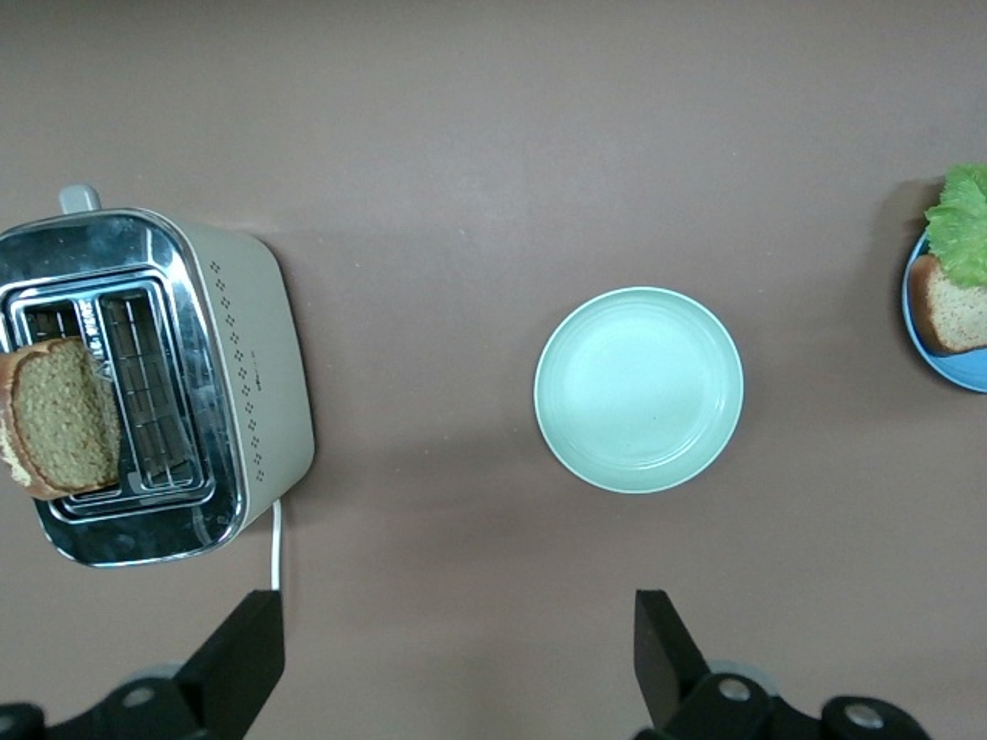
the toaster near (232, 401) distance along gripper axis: 10.2 in
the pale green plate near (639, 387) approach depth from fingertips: 16.7 in
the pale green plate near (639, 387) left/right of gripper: Right
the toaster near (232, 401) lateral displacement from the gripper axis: Left: 7.0 in
